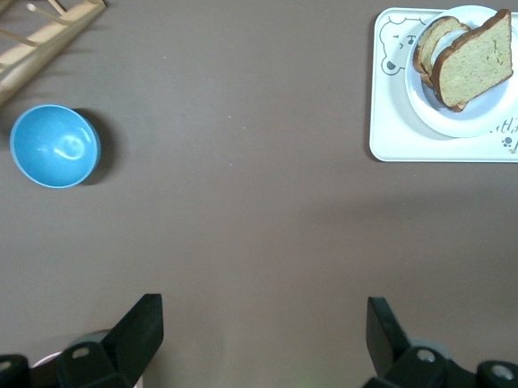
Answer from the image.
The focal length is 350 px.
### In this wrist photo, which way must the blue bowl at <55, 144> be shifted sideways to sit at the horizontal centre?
Right

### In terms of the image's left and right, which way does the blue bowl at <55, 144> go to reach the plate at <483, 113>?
Right

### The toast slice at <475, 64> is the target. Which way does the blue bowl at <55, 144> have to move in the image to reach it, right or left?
Right

